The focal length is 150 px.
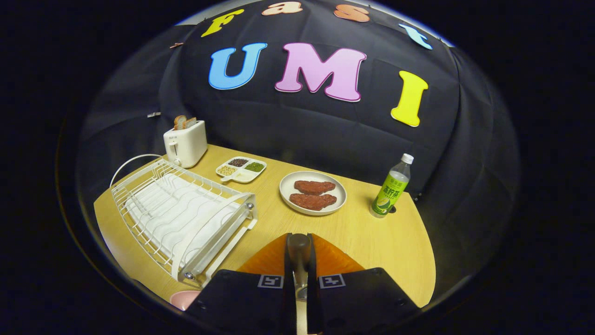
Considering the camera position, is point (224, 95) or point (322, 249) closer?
point (322, 249)

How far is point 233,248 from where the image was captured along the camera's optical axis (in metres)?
0.25

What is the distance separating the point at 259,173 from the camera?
473 millimetres

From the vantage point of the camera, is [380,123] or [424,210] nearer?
[380,123]

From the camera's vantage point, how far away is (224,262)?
0.21 meters

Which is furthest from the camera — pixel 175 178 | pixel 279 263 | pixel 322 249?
pixel 175 178

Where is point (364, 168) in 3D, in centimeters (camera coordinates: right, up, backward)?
(28.7, 2.9, -64.6)

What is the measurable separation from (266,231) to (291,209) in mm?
98

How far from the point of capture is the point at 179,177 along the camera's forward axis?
0.40 m

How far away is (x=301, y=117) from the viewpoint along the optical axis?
0.57 m

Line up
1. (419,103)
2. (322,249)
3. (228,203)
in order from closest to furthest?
1. (322,249)
2. (228,203)
3. (419,103)

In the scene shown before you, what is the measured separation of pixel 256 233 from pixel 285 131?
47.4cm

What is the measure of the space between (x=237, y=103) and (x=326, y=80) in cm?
39.5

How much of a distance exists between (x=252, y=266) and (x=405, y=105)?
0.74m

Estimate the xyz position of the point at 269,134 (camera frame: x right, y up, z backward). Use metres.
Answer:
(-0.138, 0.197, -0.629)

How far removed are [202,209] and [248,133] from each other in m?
0.45

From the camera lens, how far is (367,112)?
52.0cm

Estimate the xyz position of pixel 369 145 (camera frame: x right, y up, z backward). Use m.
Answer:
(0.291, 0.138, -0.590)

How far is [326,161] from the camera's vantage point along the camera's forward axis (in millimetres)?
656

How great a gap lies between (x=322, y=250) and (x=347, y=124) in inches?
22.28

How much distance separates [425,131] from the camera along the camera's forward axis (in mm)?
508

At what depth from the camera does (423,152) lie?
1.849 feet

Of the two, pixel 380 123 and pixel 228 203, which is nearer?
pixel 228 203
